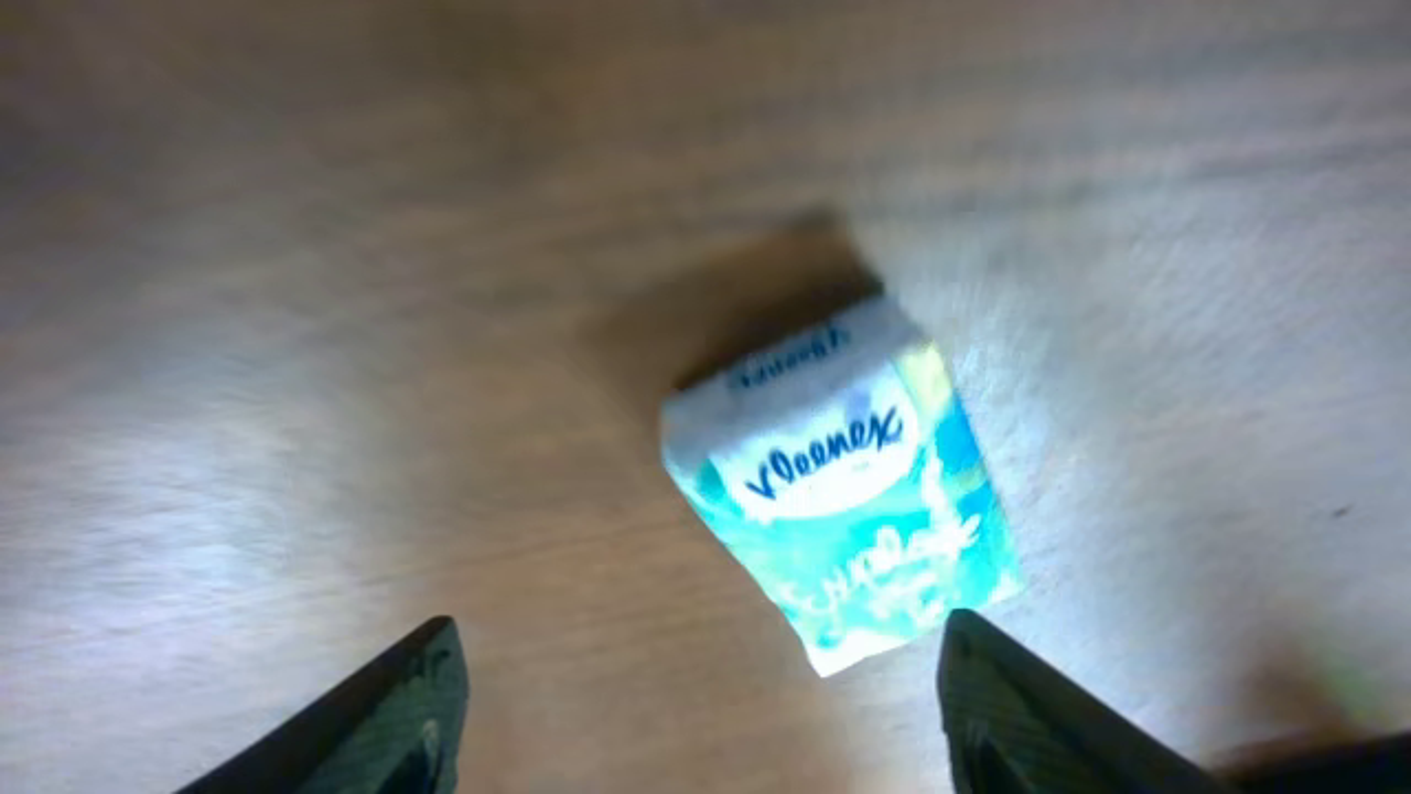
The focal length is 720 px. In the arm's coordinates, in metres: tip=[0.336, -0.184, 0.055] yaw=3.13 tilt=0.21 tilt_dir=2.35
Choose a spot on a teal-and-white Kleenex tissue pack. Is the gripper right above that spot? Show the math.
Teal-and-white Kleenex tissue pack: at (821, 453)
Where the gripper would land: (664, 439)
Gap right in the picture ≈ 0.027 m
Gap up in the picture ≈ 0.002 m
Picture right, in the arm's axes = (cos(yaw), sin(yaw)) = (cos(3.13), sin(3.13)) = (-1.000, 0.012)
Picture up, in the arm's axes = (-sin(yaw), cos(yaw)) = (-0.012, -1.000)
Move = gap right × picture right + gap up × picture up = 0.027 × (-1.000, 0.012) + 0.002 × (-0.012, -1.000) = (-0.027, -0.002) m
New position = tip + move = (0.336, -0.184) + (-0.027, -0.002) = (0.309, -0.186) m
Length of the move = √((-0.027)² + (-0.002)²) = 0.027 m
Lined up (within 0.02 m)? 0.027 ≥ 0.02, so no
